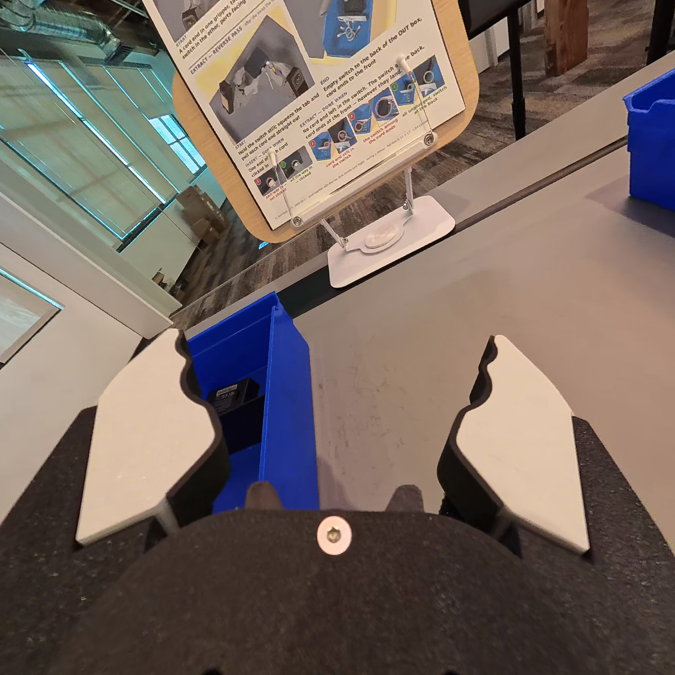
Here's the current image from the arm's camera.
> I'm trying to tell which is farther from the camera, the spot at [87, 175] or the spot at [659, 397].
The spot at [87, 175].
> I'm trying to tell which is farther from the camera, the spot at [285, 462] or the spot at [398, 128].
The spot at [398, 128].
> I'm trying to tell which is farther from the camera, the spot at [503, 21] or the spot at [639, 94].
The spot at [503, 21].
